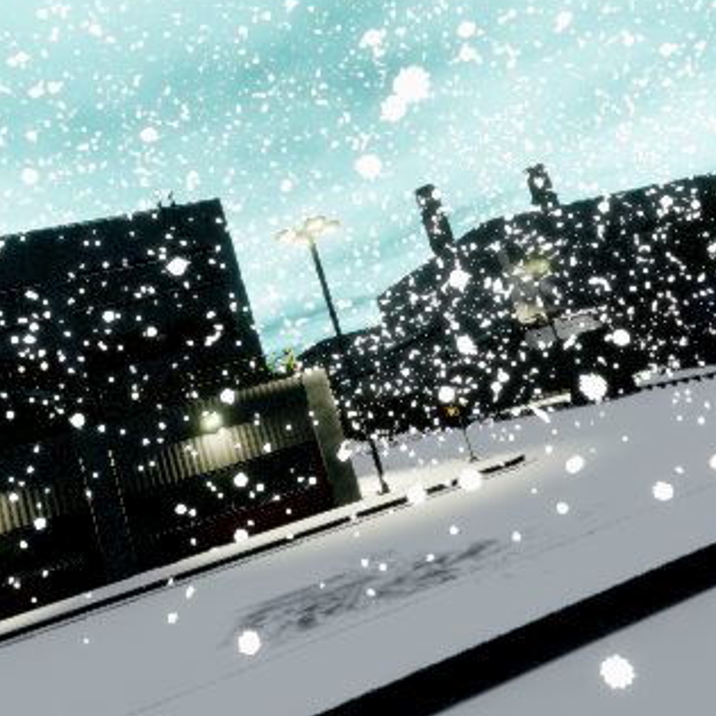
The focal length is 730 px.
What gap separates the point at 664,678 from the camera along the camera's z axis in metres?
7.68

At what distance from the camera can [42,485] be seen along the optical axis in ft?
76.2

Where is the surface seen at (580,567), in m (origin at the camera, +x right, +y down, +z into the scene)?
(3.00, 2.82, 10.49)

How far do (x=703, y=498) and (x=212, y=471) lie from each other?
1665cm

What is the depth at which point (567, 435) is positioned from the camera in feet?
100

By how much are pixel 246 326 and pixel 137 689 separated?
23.8 metres

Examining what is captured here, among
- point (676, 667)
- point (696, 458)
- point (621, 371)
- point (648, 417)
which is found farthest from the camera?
point (621, 371)

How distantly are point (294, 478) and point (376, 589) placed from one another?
1277cm

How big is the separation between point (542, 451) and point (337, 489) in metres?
7.67

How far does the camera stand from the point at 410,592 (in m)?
12.8

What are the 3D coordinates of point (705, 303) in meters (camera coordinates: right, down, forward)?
(25.31, -4.21, 55.32)

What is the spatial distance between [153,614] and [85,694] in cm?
529

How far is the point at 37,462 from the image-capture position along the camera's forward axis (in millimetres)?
23285

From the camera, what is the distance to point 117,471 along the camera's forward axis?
24.1 meters

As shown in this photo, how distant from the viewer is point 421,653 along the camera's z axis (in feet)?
28.9

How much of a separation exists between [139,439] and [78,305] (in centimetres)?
1075

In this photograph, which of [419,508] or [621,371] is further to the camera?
[621,371]

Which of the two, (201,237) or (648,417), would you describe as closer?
(648,417)

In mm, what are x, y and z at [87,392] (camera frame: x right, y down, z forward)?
(-12004, 1453, 31470)

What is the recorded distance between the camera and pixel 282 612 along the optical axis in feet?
45.8

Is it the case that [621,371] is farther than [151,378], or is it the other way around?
[621,371]

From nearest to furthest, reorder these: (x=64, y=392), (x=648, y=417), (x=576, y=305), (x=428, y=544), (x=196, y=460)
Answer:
(x=428, y=544), (x=196, y=460), (x=648, y=417), (x=64, y=392), (x=576, y=305)

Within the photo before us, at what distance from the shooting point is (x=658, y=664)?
26.3 feet
